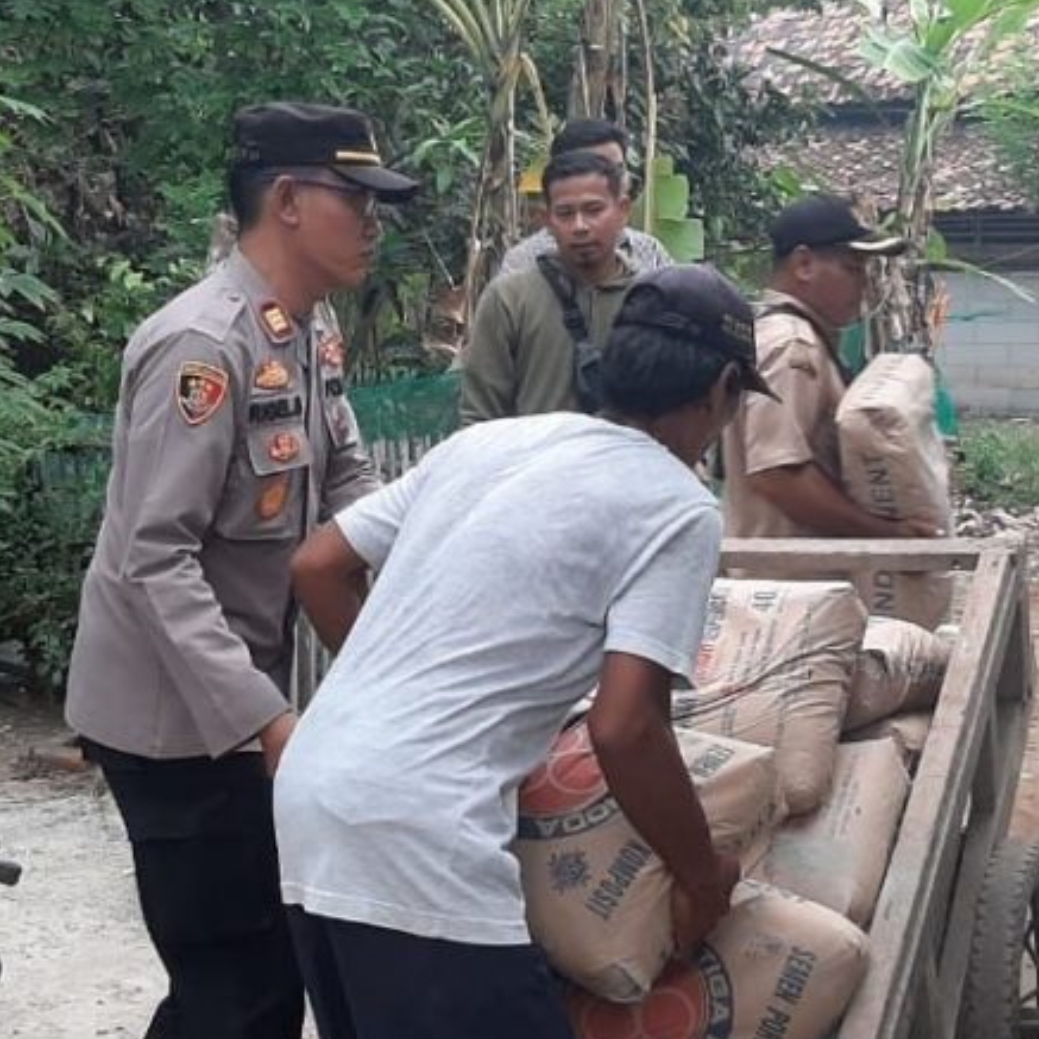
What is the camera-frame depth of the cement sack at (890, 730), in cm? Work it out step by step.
Edge pixels: (846, 736), (917, 768)
True span parallel to the image plane ~ 12.6 cm
Apparent span = sqrt((917 - 846)**2 + (768 - 736)**2) = 78 px
Focal length ~ 2000 px
Distance = focal length * true span / apparent span = 2000 * 12.6 / 78 = 323.1 cm
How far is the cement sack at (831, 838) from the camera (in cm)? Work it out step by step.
Edge pixels: (892, 736), (817, 904)
True span parallel to the image plane ~ 26.6 cm
Apparent span = sqrt((892 - 817)**2 + (904 - 736)**2) = 184 px
Distance = focal length * true span / apparent span = 2000 * 26.6 / 184 = 289.1 cm
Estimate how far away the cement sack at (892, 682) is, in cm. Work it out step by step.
Edge pixels: (878, 616), (852, 734)
True span parallel to the image plane ~ 19.9 cm
Apparent span = sqrt((878 - 852)**2 + (734 - 616)**2) = 121 px
Distance = focal length * true span / apparent span = 2000 * 19.9 / 121 = 328.9 cm
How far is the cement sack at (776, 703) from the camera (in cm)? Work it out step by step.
Edge pixels: (836, 582), (782, 815)
True span parallel to the image plane ~ 36.4 cm
Apparent span = sqrt((836 - 782)**2 + (815 - 582)**2) = 239 px
Distance = focal length * true span / apparent span = 2000 * 36.4 / 239 = 304.6 cm
